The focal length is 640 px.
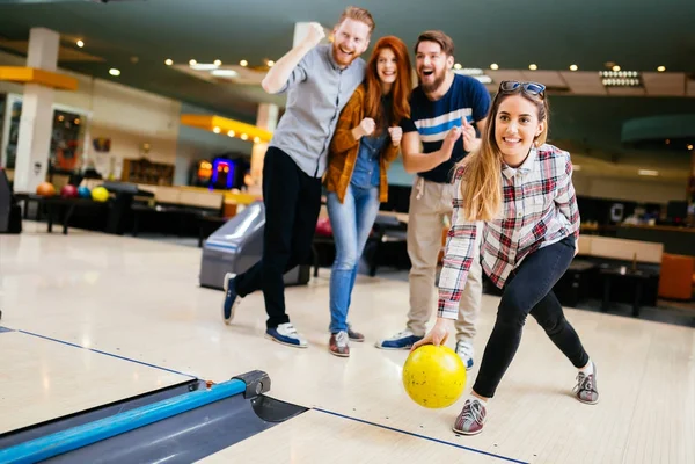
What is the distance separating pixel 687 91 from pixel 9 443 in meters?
11.8

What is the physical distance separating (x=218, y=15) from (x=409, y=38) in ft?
9.21

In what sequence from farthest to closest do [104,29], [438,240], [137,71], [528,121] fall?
1. [137,71]
2. [104,29]
3. [438,240]
4. [528,121]

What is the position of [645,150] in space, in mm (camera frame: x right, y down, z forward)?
(7518, -2058, 16234)

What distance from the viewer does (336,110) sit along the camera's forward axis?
2805 millimetres

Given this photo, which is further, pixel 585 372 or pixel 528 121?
pixel 585 372

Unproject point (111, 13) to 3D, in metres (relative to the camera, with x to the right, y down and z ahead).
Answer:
(-3.63, -3.36, 9.91)

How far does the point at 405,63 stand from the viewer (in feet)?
9.20

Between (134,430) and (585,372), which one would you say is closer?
(134,430)

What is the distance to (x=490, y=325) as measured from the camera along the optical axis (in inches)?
165

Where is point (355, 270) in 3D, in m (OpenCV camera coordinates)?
(0.03, 0.18, 2.96)

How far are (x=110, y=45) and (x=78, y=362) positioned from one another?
37.3ft

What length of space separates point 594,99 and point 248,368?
11454mm

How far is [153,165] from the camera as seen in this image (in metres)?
18.5

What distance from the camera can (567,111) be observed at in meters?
13.4

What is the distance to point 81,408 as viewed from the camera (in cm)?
179

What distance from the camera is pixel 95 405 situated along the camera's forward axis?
1.83m

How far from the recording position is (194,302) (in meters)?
3.85

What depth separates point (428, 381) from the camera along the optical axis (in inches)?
72.4

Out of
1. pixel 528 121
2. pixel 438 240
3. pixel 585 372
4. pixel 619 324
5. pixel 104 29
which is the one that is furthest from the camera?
pixel 104 29

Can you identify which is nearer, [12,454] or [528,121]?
[12,454]

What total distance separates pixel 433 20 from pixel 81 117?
11.2m

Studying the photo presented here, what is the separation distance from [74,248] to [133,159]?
12.4 m
